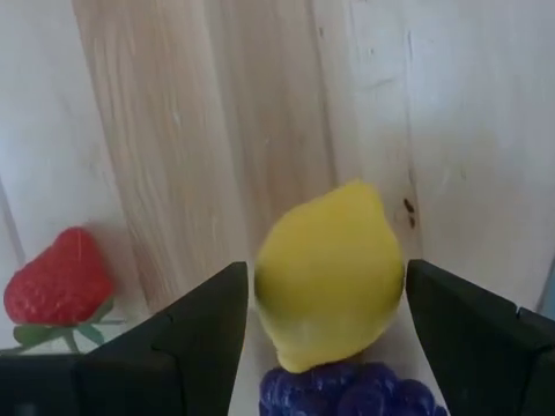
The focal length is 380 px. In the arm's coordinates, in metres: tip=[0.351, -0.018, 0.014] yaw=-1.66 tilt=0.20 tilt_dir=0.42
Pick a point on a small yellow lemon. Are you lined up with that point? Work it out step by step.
Small yellow lemon: pixel (328, 274)
Where the gripper would land: (329, 274)
Gap right in the image ≈ -0.001 m
Gap up in the image ≈ 0.006 m
Image right, in the arm's axes = (cos(yaw), sin(yaw)) = (cos(-1.66), sin(-1.66)) = (-0.089, -0.996)
Image up, in the arm's axes = (-sin(yaw), cos(yaw)) = (0.996, -0.089)
Move = gap right × image right + gap up × image up = -0.001 × (-0.089, -0.996) + 0.006 × (0.996, -0.089) = (0.006, 0.000) m
Goal = tip + move = (0.351, -0.018) + (0.006, 0.000) = (0.357, -0.018) m
Length of the move = √(0.006² + 0.000²) = 0.006 m
Lined up (within 0.02 m)? 0.006 < 0.02, so yes
